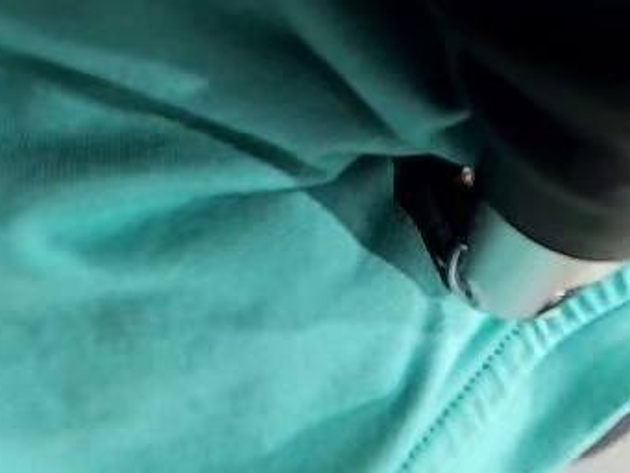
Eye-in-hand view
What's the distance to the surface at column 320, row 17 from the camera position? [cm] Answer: About 8 cm.
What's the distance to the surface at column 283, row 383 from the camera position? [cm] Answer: About 12 cm.
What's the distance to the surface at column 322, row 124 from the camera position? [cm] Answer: About 9 cm.
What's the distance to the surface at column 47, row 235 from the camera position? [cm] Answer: About 10 cm.
